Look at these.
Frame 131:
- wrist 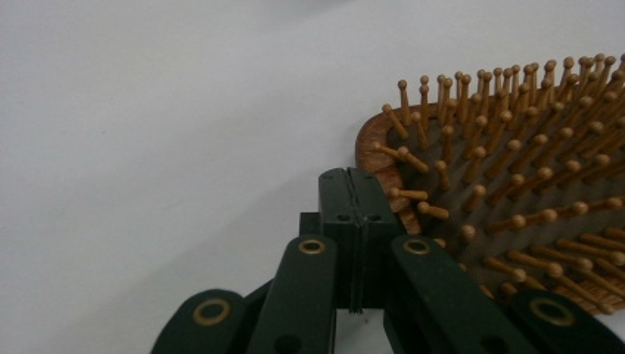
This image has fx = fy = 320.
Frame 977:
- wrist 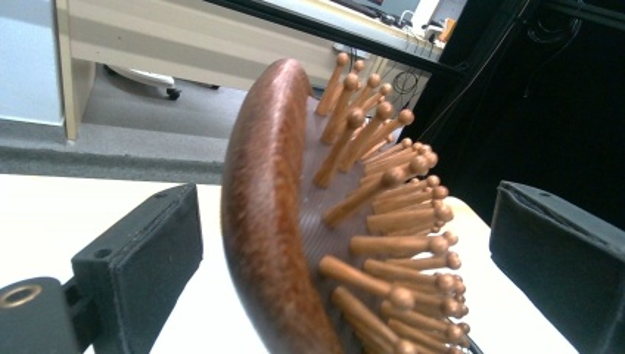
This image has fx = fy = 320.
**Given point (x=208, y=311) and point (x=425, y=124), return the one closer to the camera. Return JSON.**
{"estimate": "point (x=208, y=311)"}

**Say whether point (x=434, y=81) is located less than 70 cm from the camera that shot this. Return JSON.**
{"estimate": false}

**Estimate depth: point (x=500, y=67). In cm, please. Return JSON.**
{"estimate_cm": 121.7}

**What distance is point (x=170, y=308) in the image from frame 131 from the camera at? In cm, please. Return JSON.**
{"estimate_cm": 10.0}

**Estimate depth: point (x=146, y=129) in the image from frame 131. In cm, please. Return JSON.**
{"estimate_cm": 13.4}

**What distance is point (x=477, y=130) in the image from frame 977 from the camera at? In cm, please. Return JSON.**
{"estimate_cm": 137.2}

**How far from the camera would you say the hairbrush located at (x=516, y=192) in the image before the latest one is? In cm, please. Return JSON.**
{"estimate_cm": 9.4}

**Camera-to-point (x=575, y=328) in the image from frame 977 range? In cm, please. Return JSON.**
{"estimate_cm": 7.2}

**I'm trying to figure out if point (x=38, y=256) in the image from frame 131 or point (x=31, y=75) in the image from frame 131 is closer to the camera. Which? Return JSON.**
{"estimate": "point (x=38, y=256) in the image from frame 131"}

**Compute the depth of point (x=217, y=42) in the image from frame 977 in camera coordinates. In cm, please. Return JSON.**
{"estimate_cm": 118.1}

